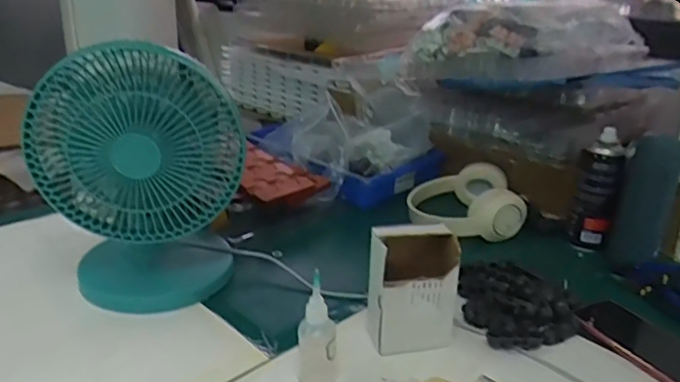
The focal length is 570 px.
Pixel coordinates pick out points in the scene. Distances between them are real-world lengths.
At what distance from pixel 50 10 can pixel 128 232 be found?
1.54 meters

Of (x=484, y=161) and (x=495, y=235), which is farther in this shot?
(x=484, y=161)

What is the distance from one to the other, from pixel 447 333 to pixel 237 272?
1.005ft

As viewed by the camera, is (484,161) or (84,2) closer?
(484,161)

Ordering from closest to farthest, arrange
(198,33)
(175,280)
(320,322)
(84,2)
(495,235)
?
(320,322), (175,280), (495,235), (84,2), (198,33)

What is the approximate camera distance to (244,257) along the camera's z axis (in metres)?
0.80

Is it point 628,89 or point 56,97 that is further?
point 628,89

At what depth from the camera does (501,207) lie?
88.1 centimetres

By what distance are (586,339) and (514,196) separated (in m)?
0.28

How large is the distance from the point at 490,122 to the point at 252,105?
868mm

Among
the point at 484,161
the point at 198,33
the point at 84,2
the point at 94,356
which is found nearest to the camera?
the point at 94,356

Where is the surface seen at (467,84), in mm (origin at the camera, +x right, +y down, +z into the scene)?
(234, -195, 1038)

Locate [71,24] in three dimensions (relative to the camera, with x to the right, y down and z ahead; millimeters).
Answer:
(-874, -541, 1841)

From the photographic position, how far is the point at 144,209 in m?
0.67

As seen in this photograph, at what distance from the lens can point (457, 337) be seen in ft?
2.14

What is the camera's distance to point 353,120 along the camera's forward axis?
3.681 feet

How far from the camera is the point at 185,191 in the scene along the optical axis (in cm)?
66.2

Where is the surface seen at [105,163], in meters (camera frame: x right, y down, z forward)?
(-0.259, -0.030, 0.625)

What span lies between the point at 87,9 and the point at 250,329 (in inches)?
59.65

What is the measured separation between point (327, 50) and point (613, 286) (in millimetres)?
923

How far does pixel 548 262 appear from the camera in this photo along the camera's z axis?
2.861ft

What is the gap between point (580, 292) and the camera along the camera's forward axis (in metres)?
0.81

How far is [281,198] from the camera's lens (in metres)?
0.95
